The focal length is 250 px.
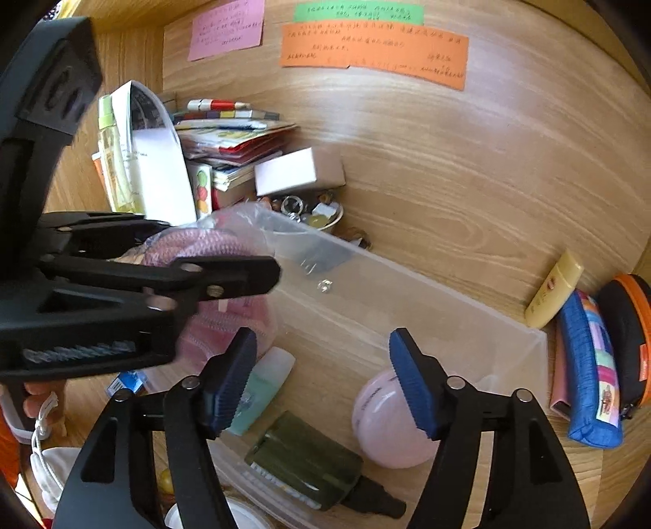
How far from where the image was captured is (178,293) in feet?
0.25

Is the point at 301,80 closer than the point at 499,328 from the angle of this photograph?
No

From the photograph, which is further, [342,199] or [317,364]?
[342,199]

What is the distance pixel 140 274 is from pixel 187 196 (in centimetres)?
20.4

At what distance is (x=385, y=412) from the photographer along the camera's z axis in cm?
10.7

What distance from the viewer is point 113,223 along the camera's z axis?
0.10m

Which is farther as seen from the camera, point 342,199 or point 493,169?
point 342,199

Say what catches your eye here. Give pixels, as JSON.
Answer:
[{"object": "yellow tube", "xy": [552, 288]}, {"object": "black-and-orange zip pouch", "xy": [627, 326]}, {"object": "blue fabric pencil case", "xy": [593, 367]}, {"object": "pale teal tube", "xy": [261, 391]}, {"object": "dark green spray bottle", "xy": [305, 460]}]

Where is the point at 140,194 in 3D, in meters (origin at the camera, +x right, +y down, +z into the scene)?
(-0.255, -0.108, 0.277)

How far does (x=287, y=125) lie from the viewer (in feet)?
0.83

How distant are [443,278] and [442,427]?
257mm

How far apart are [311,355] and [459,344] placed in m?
0.12

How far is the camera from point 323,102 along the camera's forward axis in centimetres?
23.8

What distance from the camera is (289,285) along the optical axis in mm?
246

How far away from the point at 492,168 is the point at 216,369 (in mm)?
279

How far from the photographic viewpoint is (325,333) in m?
0.21

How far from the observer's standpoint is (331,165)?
0.25 meters

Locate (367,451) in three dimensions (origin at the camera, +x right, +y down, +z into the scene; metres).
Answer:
(0.024, 0.093, 0.104)
